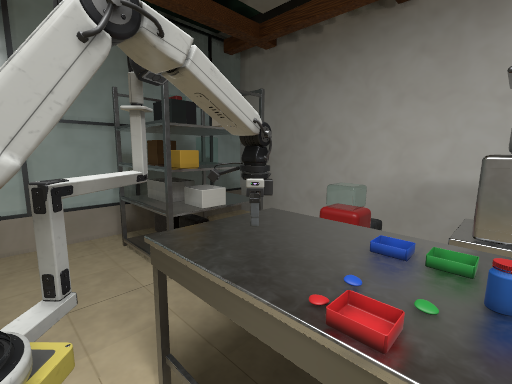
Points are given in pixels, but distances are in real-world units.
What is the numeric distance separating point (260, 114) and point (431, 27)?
219.3 cm

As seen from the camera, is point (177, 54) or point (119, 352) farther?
point (119, 352)

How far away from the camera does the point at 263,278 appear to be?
86.0 cm

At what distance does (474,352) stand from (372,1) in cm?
384.8

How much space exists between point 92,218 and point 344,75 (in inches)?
161.58

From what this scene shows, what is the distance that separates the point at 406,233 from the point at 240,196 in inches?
87.90

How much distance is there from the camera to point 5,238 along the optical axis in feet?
10.069

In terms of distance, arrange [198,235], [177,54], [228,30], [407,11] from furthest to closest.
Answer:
[228,30] → [407,11] → [198,235] → [177,54]

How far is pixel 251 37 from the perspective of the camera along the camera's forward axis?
424.9cm

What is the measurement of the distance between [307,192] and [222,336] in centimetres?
304.5

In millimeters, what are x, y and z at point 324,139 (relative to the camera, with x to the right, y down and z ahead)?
(1074, -823, 4155)

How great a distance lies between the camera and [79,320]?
196.7cm

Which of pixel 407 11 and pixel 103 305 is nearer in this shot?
pixel 103 305

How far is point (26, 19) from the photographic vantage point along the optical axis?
301.1 cm

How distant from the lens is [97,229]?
3.748 m

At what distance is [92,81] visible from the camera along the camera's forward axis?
3.533 metres

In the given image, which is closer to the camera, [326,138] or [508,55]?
[508,55]

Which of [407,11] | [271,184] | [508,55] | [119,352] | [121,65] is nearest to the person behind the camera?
[271,184]

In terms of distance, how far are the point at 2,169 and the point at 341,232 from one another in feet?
4.335

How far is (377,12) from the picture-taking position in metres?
3.437

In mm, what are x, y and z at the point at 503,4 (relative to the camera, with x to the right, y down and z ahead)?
(2456, -1861, 2630)

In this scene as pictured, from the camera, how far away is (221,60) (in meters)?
4.951

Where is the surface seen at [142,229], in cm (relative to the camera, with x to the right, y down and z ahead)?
(-180.3, 59.6, 421.0)
